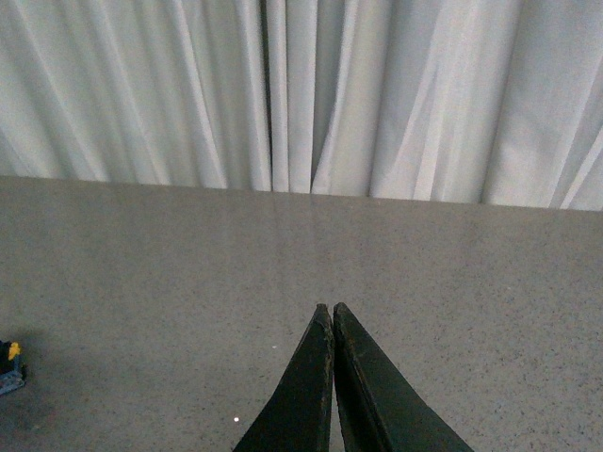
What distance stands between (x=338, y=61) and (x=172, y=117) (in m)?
0.314

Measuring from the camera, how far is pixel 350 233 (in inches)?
21.32

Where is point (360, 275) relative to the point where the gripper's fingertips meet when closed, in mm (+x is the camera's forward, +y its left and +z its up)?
(358, -63, -32)

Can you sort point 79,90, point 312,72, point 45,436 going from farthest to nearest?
point 79,90 > point 312,72 > point 45,436

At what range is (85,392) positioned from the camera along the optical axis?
1.078 feet

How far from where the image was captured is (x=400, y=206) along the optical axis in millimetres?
600

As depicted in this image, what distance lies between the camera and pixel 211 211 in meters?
0.616

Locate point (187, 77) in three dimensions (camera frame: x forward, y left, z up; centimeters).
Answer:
(58.9, 18.1, 24.2)

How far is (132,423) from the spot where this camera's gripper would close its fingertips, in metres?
0.283

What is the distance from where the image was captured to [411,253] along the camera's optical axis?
1.614 ft

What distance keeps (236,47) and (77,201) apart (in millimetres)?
390

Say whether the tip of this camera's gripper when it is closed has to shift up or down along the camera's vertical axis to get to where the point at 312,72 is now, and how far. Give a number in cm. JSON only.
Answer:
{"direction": "up", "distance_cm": 24.4}

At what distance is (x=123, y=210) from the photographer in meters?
0.631

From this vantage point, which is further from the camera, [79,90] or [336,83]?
[79,90]

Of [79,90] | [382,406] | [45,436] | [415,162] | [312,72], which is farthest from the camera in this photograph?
[79,90]

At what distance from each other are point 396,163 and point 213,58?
326mm

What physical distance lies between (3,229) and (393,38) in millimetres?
648

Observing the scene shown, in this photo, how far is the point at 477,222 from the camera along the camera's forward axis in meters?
0.550

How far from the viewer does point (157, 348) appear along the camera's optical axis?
0.369 metres

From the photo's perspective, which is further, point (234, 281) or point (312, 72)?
point (312, 72)

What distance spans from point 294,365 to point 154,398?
0.986 ft

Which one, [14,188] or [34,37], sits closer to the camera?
[34,37]

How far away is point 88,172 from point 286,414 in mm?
807

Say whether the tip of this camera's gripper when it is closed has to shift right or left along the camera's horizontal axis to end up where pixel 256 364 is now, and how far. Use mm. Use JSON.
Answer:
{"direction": "left", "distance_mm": 50}

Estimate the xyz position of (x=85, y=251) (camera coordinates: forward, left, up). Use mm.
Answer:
(526, 305, -30)

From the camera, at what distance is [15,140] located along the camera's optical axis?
71.0cm

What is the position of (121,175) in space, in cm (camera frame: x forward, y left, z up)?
(74.4, 36.0, 11.0)
